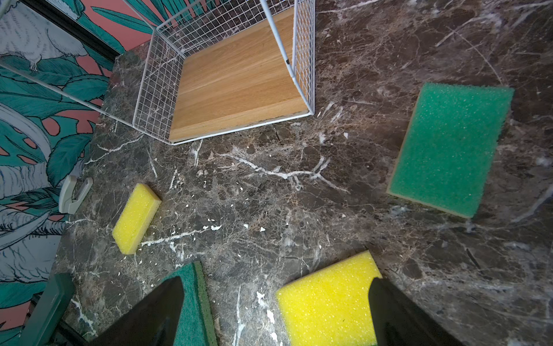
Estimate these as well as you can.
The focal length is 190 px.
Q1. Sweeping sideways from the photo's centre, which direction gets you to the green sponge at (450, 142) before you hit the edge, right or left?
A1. Right.

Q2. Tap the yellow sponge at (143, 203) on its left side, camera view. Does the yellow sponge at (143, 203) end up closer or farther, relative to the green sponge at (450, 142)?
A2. Closer.

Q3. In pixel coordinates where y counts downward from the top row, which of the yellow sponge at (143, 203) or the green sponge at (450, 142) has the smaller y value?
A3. The green sponge.

